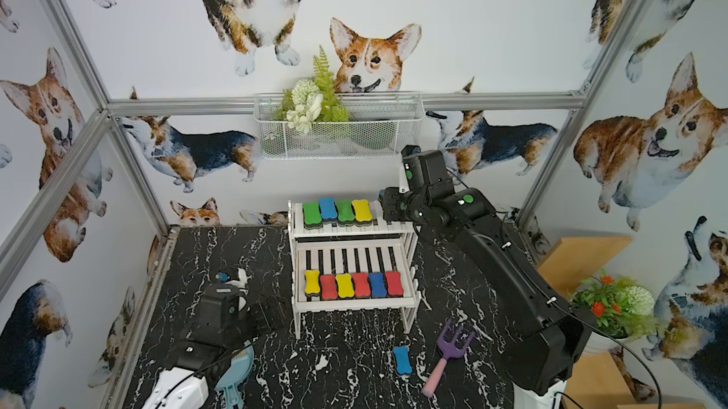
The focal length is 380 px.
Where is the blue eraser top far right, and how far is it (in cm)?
(403, 366), 91.4 cm
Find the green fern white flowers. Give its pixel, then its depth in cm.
(306, 99), 81.4 cm
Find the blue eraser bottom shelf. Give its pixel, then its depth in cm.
(378, 289), 89.6 cm
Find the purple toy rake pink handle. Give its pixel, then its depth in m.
(456, 347), 0.959 m
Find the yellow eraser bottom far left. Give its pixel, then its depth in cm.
(312, 276), 93.1 cm
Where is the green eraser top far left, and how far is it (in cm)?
(311, 215), 86.9 cm
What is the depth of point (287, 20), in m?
0.824
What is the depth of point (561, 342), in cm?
48.9
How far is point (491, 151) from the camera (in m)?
1.086
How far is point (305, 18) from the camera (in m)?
0.826
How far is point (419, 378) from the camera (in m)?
0.913
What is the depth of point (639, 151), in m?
0.827
